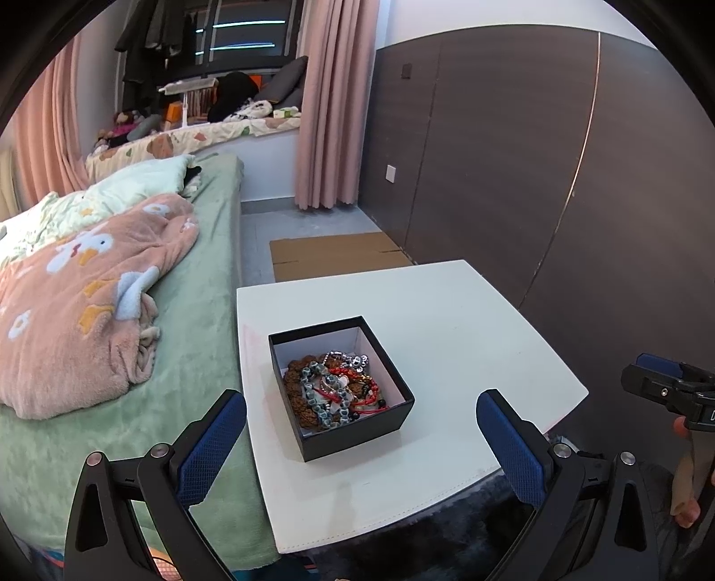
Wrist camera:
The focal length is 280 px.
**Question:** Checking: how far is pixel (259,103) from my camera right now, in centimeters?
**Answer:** 137 cm

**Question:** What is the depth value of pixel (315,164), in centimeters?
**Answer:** 148 cm

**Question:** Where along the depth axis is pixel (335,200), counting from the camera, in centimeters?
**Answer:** 172 cm

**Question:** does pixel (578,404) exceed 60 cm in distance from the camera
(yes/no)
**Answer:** no

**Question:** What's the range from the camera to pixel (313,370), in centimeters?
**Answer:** 28 cm

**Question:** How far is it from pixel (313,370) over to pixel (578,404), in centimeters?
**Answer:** 37 cm

